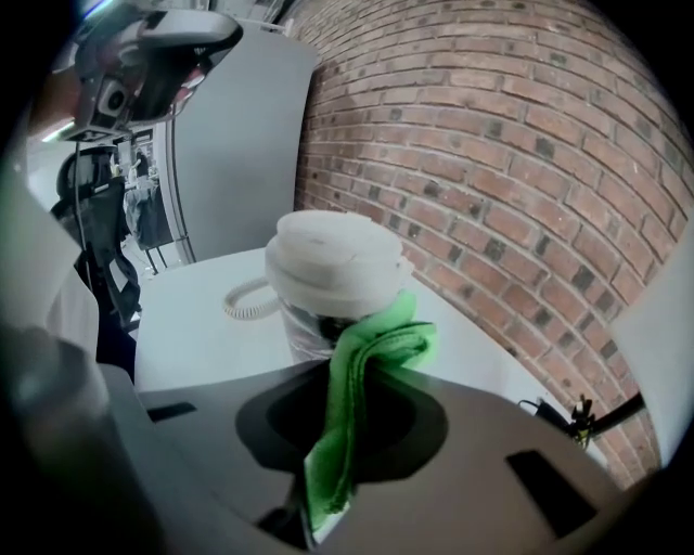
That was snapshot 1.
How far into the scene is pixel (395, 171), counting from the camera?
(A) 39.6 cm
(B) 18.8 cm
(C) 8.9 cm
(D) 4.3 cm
A
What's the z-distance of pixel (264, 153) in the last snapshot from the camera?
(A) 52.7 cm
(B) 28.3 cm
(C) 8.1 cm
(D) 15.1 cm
A
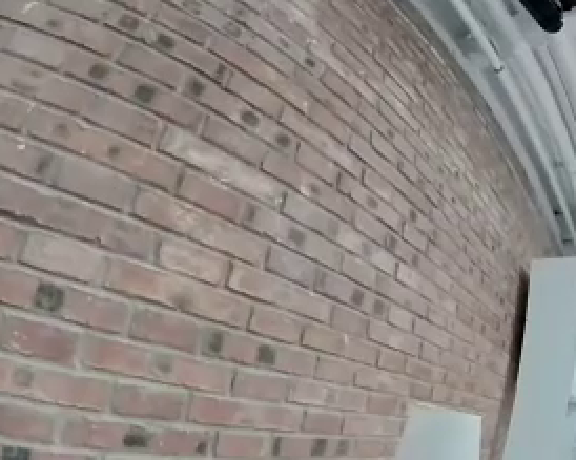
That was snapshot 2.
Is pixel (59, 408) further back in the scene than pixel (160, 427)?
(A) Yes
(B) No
B
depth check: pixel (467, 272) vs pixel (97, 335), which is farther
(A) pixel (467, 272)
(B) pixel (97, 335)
A
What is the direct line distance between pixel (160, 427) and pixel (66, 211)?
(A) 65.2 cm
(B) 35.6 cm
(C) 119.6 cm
B
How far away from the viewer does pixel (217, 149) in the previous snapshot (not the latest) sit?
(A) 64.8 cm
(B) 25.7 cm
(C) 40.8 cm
C
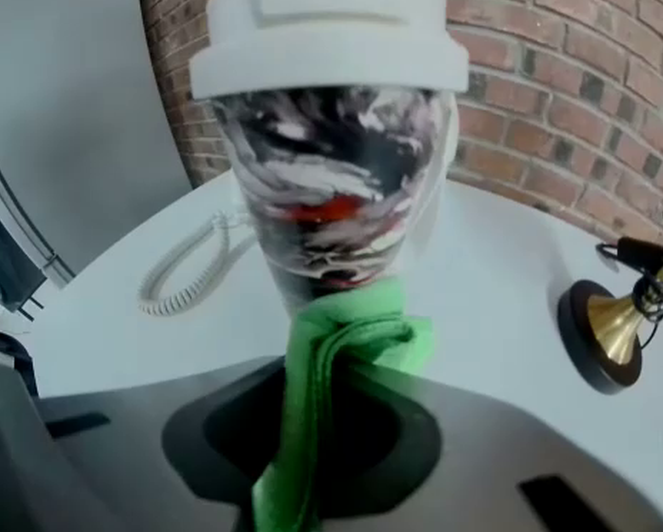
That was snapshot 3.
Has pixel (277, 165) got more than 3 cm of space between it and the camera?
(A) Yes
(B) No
A
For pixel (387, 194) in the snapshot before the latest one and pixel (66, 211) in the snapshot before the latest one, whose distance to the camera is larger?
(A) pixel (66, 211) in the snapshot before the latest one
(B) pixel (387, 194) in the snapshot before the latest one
B
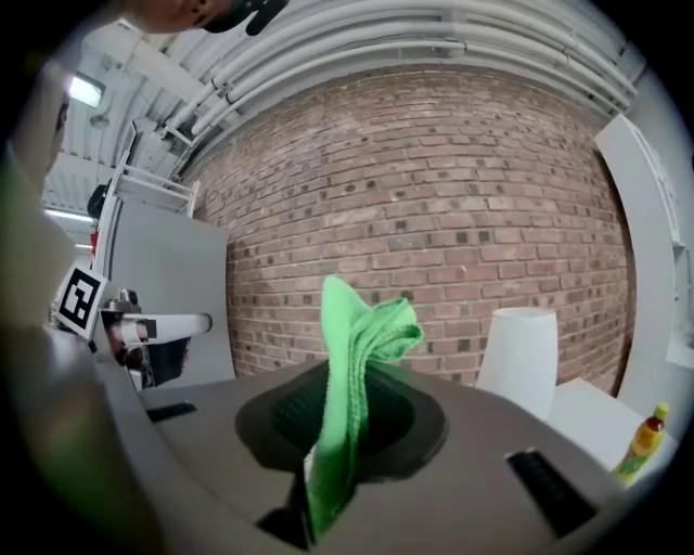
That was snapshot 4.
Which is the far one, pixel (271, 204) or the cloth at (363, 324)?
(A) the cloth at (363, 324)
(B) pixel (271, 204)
B
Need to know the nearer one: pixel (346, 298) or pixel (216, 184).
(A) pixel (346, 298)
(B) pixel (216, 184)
A
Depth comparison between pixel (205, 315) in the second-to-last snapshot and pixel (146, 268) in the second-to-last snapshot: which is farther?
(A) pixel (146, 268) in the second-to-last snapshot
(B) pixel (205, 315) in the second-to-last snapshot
A
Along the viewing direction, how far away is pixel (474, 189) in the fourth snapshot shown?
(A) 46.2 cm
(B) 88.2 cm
A
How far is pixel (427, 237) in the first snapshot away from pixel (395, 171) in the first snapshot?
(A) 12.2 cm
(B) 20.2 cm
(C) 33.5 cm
B
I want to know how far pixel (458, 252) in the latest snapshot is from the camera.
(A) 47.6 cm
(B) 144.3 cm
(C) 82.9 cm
A
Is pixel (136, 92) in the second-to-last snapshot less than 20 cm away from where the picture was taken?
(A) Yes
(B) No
B
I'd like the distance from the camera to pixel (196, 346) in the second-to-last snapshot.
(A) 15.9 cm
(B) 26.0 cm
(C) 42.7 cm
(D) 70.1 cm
A
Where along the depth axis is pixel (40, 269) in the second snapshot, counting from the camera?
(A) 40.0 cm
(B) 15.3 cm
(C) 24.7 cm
A
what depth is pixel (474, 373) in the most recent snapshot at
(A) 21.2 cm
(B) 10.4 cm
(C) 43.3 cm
C
